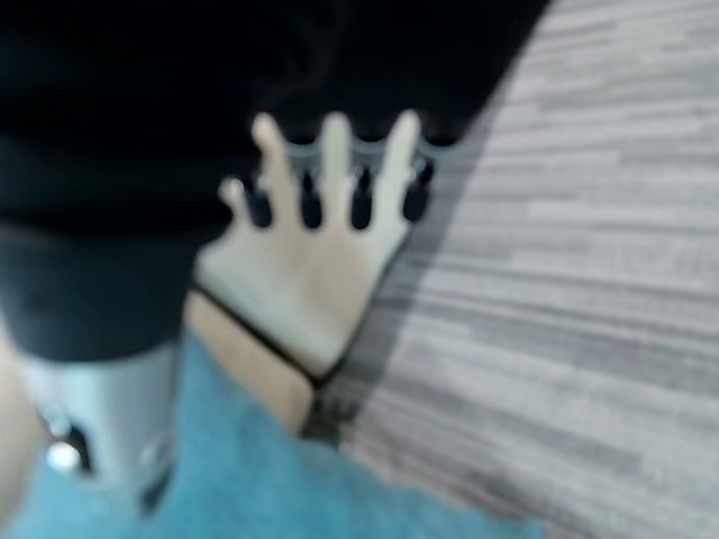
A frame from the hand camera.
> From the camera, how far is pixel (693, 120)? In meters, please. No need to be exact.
Looks like 0.58 meters.
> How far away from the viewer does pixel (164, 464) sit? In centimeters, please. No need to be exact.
Roughly 16 centimeters.
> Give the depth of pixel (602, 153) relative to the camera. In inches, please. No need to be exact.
25 inches.
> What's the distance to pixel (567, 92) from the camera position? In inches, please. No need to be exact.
I'd say 29 inches.
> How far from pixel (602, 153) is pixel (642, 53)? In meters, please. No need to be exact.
About 0.30 meters apart.
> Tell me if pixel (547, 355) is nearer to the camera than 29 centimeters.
no
